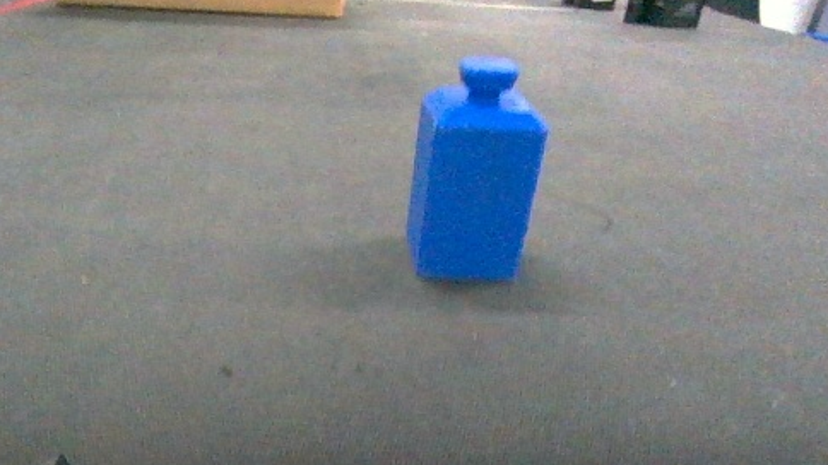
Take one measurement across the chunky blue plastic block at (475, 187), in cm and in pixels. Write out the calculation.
True size: about 9.2 cm
Edges: (465, 280), (491, 59)
Apparent size = sqrt((491 - 465)^2 + (280 - 59)^2) = 223 px
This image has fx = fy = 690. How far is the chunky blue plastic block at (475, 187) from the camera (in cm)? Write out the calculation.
Distance from the camera = focal length * true size / apparent size = 690 * 9.2 / 223 = 28.5 cm
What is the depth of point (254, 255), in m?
0.324
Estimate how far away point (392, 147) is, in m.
0.482
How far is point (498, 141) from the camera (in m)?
0.274
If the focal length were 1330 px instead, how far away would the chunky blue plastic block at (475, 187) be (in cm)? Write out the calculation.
Distance from the camera = focal length * true size / apparent size = 1330 * 9.2 / 223 = 54.9 cm
